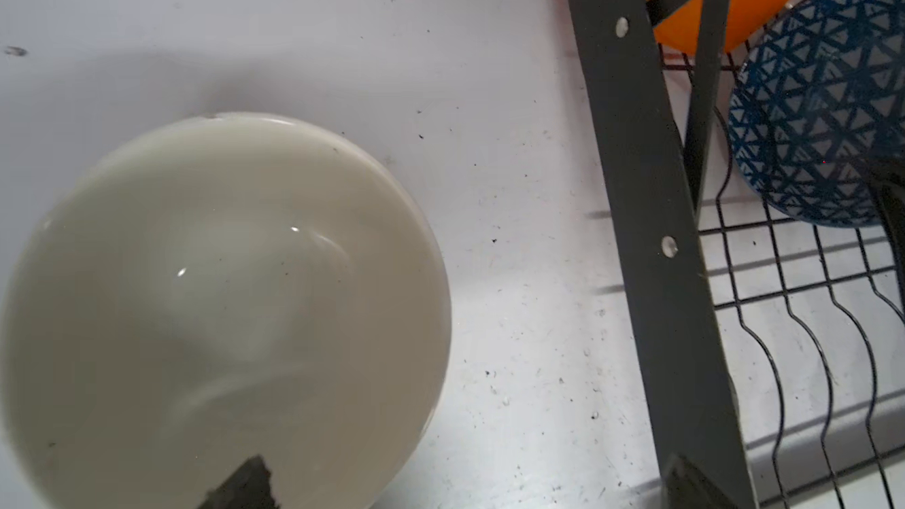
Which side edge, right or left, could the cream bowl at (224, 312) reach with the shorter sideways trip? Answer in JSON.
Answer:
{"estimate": "left"}
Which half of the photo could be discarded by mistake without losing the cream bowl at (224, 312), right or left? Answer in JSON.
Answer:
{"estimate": "right"}
